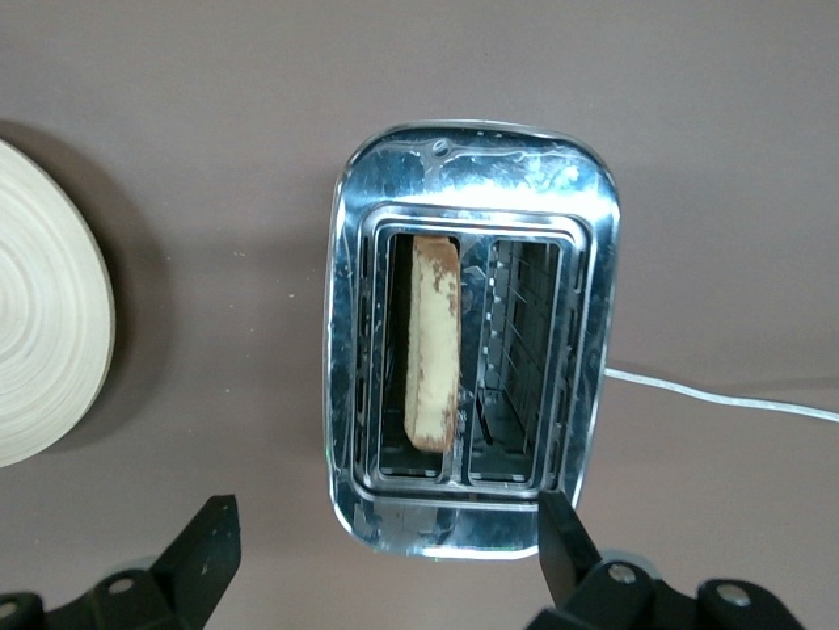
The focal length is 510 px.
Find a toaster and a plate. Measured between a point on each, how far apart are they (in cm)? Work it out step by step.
Toaster: at (519, 197), depth ≈ 25.2 cm
Plate: at (57, 295), depth ≈ 42.4 cm
Gap across the image ≈ 35.9 cm
Depth gap = 42.4 - 25.2 = 17.2 cm
Straight-line distance = sqrt(gap across the image^2 + depth gap^2) = sqrt(35.9^2 + 17.2^2) = 39.8 cm
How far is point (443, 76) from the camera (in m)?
0.407
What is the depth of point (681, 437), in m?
0.475
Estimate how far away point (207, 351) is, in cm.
45.9
